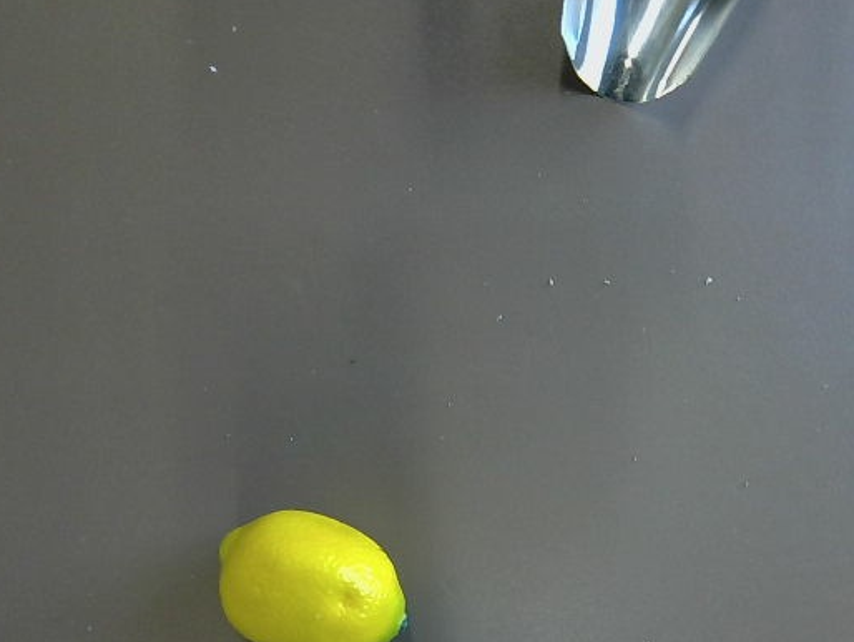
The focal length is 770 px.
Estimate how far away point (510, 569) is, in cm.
39.5
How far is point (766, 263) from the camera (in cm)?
39.4
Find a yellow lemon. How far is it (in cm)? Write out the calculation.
Pixel: (308, 587)
Edges: (220, 587), (399, 587)
Span in pixels = 399 - 220 = 179 px
Actual span: about 8.2 cm
Distance from the camera = focal length * actual span / span in pixels = 770 * 8.2 / 179 = 35.3 cm
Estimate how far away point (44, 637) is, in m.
0.40
